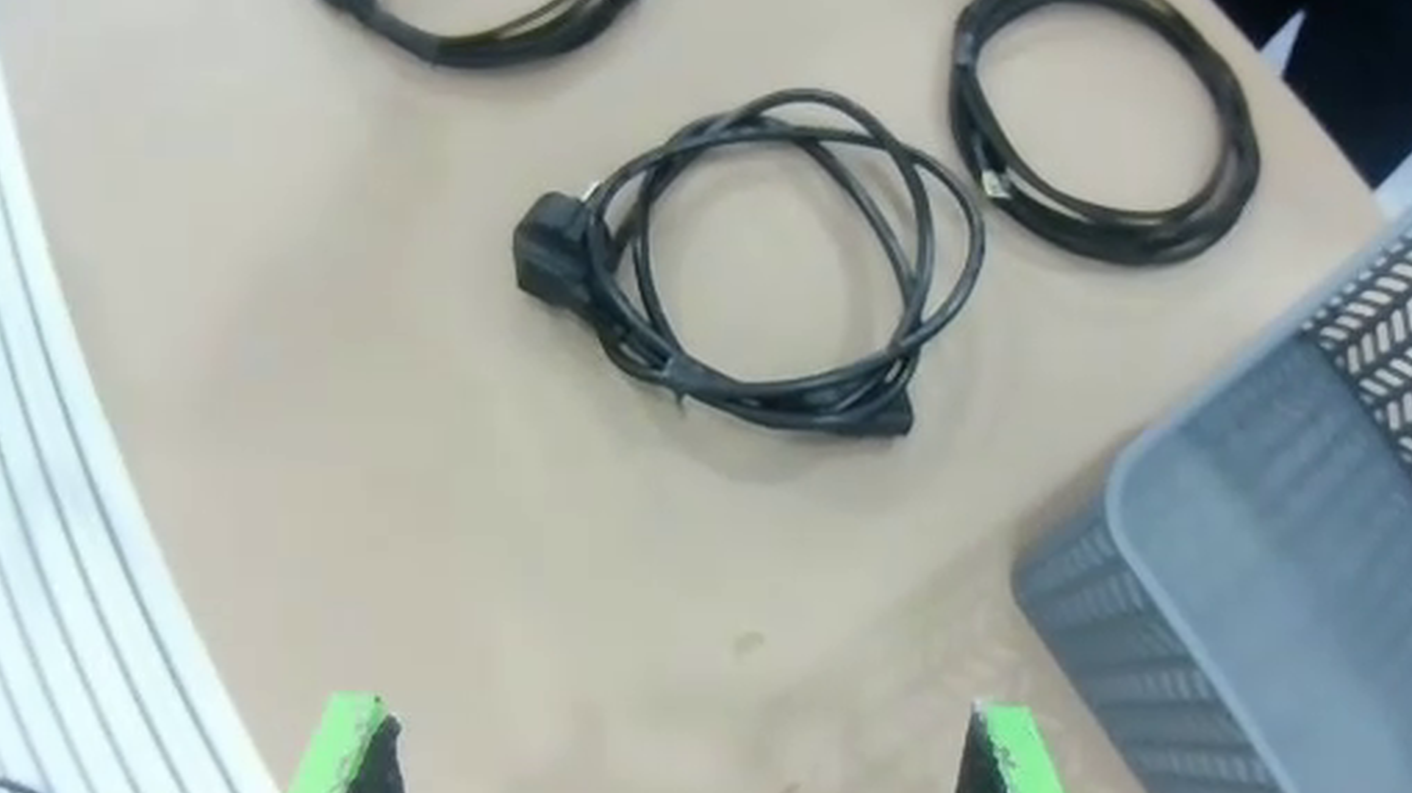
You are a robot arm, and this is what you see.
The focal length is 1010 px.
### Across, is the black plug at (553, 264) bigger than 0.07 metres? (Y/N)
N

### What is the length of the black plug at (553, 264) at its widest or tallest, whichever is longer? Give it in meters.
Estimated 0.046 metres.

### In this picture, how far from the camera is the grey basket at (1341, 605)? Give it in meters.
0.399 metres.

